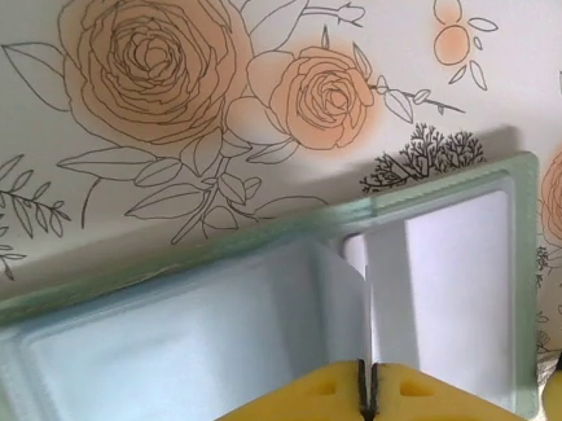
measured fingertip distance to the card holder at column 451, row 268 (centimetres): 7
